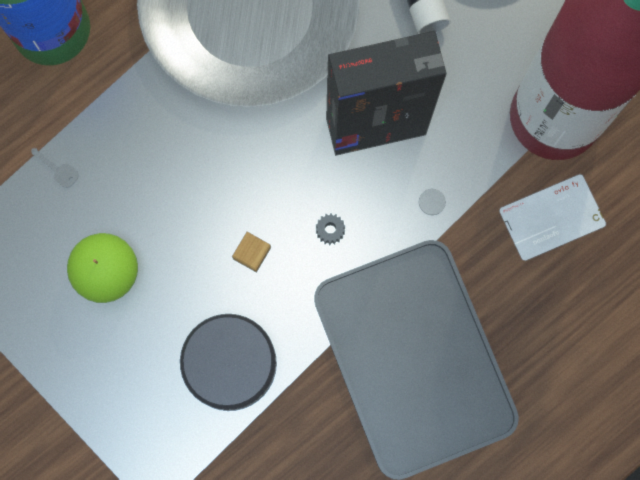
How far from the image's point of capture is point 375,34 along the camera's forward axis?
1.116 m

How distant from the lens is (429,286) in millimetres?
1067

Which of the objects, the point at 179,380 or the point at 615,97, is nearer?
the point at 615,97

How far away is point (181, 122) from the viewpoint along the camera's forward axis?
109.9 cm

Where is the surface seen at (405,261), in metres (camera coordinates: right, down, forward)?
(0.079, 0.020, 1.071)

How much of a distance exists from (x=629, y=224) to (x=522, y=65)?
18.2cm

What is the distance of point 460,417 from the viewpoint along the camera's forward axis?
1.044 metres

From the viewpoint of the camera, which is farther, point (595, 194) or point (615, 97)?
point (595, 194)

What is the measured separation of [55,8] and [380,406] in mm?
453

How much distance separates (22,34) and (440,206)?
409mm

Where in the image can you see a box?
(383, 92)

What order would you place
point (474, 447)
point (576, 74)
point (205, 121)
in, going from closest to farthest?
point (576, 74) < point (474, 447) < point (205, 121)

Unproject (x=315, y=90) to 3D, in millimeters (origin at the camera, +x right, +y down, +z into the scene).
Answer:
(-4, -142, 1105)

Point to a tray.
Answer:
[415,359]

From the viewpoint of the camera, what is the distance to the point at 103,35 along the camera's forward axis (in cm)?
111.5

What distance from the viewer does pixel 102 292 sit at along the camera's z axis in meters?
1.020

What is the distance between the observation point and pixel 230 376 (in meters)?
1.019

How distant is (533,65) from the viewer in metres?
0.984

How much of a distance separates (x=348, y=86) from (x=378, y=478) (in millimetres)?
356
